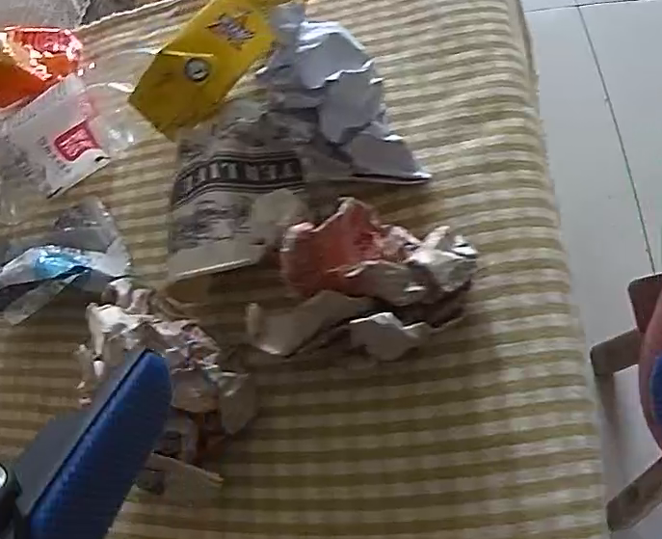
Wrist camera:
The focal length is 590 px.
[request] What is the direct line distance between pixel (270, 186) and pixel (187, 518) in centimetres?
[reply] 15.9 cm.
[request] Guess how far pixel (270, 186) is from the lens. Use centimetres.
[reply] 27.9 cm.
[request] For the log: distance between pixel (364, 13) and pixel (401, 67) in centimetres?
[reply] 5.7 cm.
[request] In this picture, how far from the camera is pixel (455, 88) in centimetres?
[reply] 29.2 cm.
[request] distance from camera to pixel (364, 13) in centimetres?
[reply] 34.0 cm.
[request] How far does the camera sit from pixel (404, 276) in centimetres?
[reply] 22.1 cm.
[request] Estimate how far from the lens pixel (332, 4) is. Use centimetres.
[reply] 35.4 cm.
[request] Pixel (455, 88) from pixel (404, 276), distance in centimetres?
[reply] 12.5 cm.
